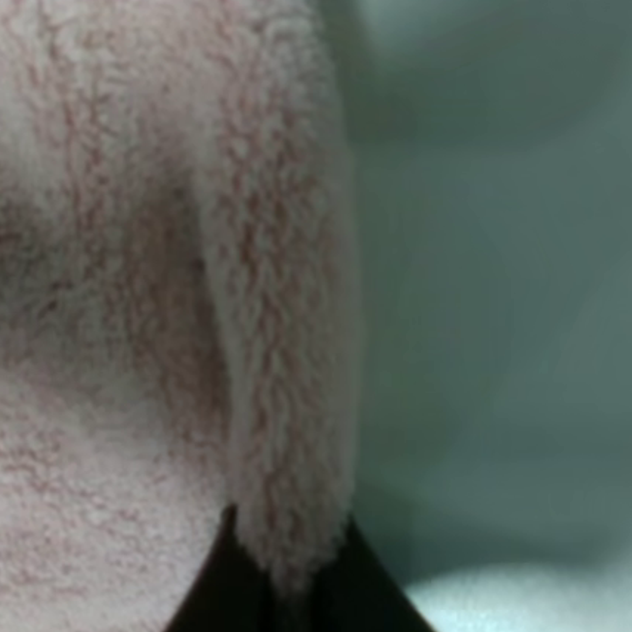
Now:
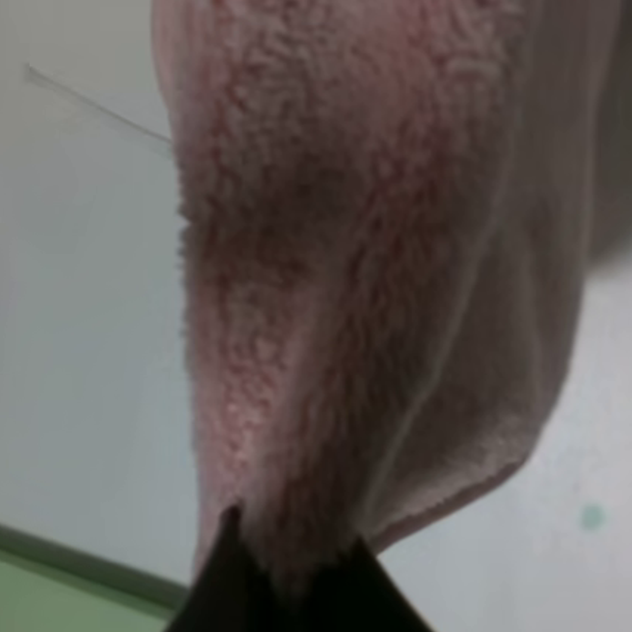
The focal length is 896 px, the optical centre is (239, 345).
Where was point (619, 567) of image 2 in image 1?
out of view
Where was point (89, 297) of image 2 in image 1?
out of view
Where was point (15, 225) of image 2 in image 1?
out of view
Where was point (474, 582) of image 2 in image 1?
out of view
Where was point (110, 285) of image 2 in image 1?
out of view
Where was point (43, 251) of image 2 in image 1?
out of view
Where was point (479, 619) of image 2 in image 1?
out of view
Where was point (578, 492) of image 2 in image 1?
out of view
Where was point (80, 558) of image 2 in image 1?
out of view
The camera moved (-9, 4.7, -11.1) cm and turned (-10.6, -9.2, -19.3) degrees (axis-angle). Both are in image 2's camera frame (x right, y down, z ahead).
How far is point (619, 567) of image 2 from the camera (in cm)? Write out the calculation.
Match in image 1: out of view, so can't triangulate
Depth ≈ 26.6 cm
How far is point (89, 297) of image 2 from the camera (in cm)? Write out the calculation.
Match in image 1: out of view, so can't triangulate
Depth ≈ 34.7 cm
